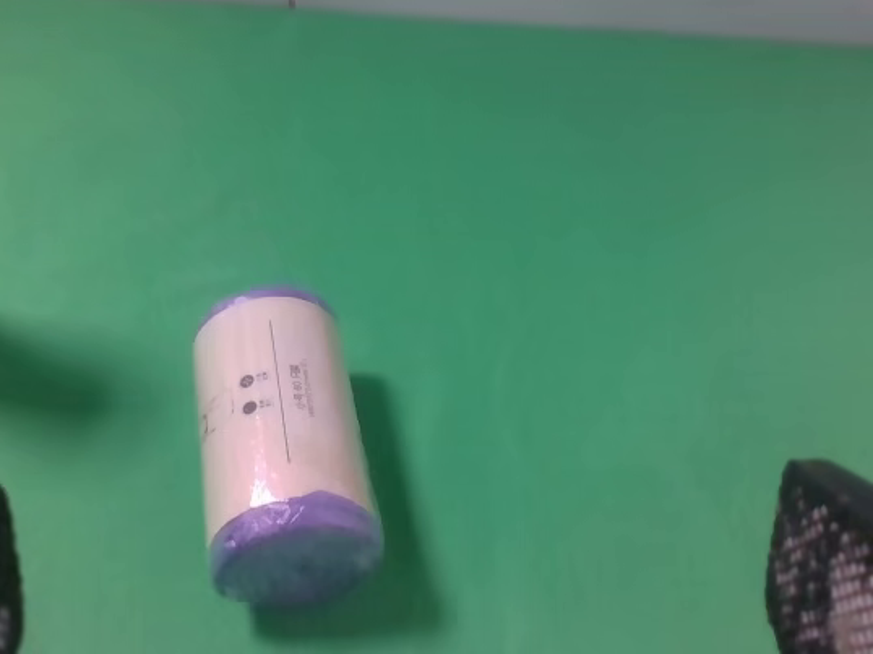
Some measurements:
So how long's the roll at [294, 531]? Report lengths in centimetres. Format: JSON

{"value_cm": 12.4}

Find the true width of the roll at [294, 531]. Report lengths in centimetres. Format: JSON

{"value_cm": 6.0}

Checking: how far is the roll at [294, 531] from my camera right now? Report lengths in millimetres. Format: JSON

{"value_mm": 334}

